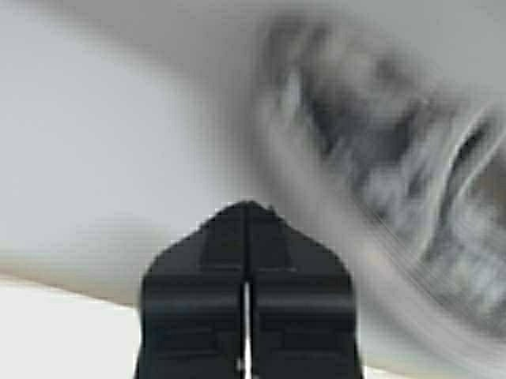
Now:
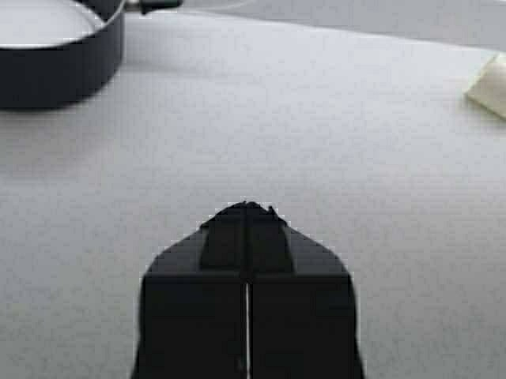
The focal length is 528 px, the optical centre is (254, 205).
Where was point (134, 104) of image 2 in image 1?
out of view
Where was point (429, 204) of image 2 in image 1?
out of view
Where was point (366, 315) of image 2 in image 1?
out of view
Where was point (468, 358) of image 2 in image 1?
out of view
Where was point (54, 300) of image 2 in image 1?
out of view
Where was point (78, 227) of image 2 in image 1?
out of view
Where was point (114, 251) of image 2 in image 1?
out of view
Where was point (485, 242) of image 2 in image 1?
out of view
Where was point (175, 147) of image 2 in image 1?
out of view
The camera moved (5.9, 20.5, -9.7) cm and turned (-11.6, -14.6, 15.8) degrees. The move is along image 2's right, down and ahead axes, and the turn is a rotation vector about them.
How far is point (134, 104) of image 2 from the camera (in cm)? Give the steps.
In image 1: out of view, so can't triangulate
Estimated depth ≈ 58.3 cm
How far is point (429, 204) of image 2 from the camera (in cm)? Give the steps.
In image 1: out of view, so can't triangulate
Estimated depth ≈ 59.9 cm
